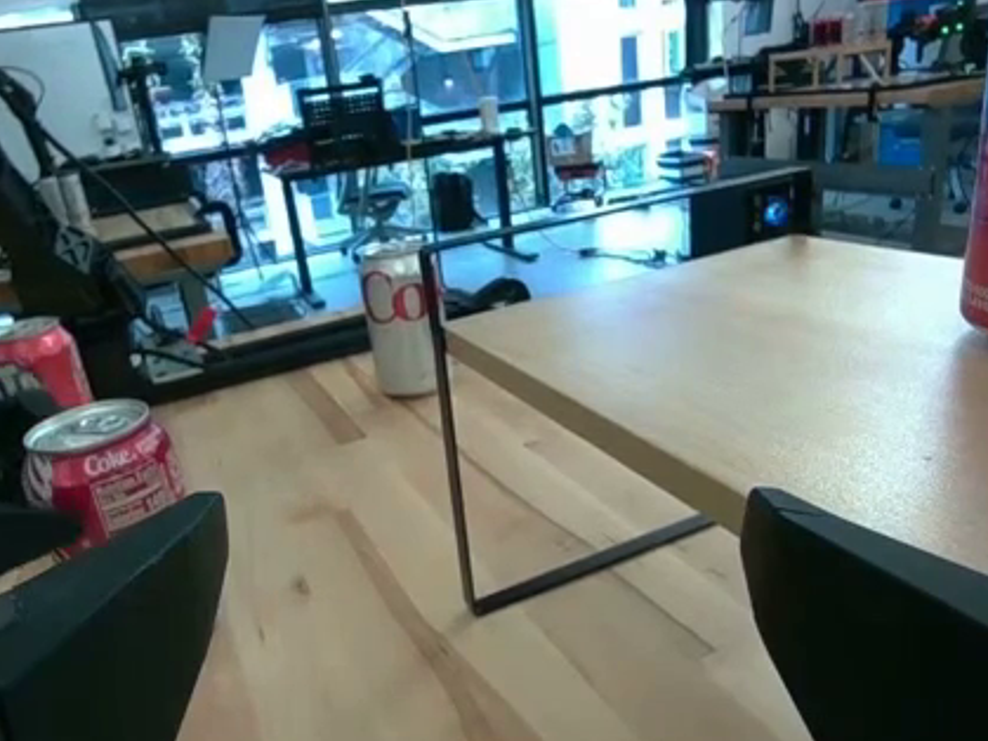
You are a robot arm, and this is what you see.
Does the TCP fall short of the red Coca-Cola can near 102,475 after 40 cm along its heading? Reply YES or NO.
=> NO
Sideways distance, fingertips to the red Coca-Cola can near 102,475 (cm)? Leave out the unit. Use signs: + is right.
=> -15.1
